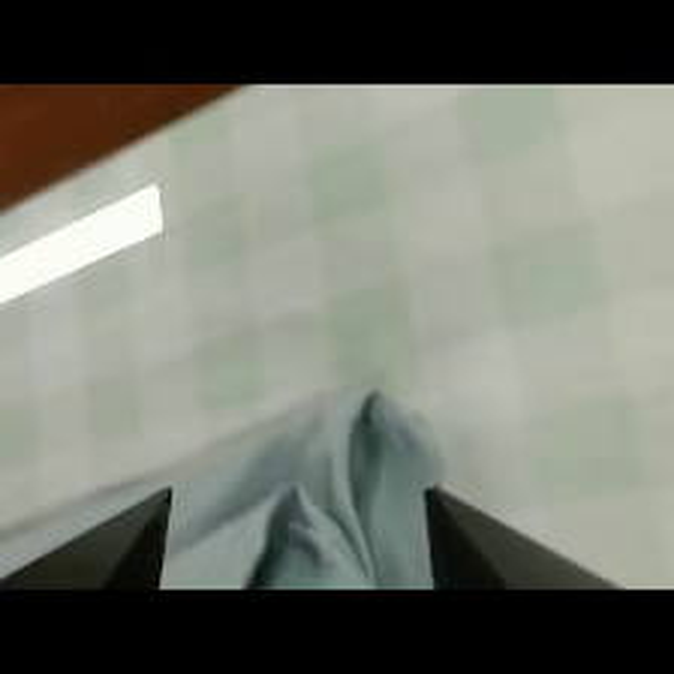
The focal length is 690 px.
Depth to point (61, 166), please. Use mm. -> Approximately 426 millimeters.
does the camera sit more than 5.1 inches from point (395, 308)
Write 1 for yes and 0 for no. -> 1
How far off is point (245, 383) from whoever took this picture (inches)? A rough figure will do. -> Approximately 13 inches.
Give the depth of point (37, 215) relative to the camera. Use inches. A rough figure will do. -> Approximately 17 inches.
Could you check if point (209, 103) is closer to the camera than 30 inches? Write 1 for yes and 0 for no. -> 1
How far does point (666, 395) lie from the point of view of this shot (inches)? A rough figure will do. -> Approximately 10 inches.
